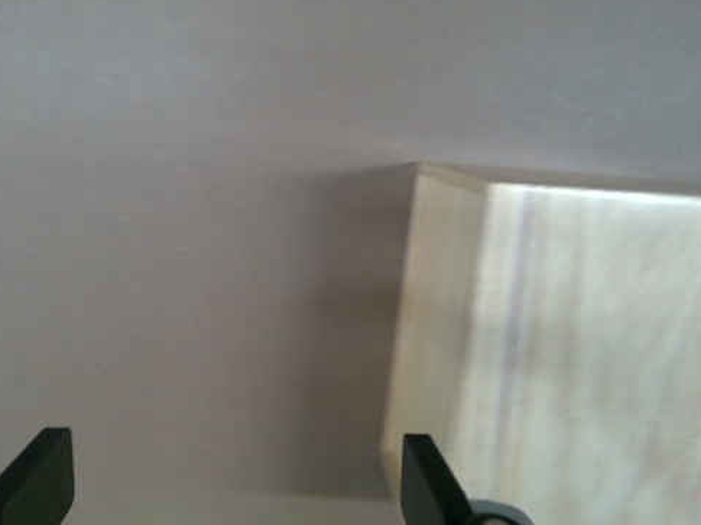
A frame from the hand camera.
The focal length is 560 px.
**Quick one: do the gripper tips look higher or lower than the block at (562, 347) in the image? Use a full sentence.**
In the image, the gripper tips appear lower than the block at (562, 347).

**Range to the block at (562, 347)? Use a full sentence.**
In this image, the depth of the block at (562, 347) is roughly 0.409m.

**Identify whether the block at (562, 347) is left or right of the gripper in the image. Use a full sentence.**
Aligning the TCP with the block at (562, 347) requires a shift to the right.

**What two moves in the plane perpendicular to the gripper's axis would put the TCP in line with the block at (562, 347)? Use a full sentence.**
Aligning the claw with the block at (562, 347) in the tool frame takes 0.222m to the right and 0.028m down.

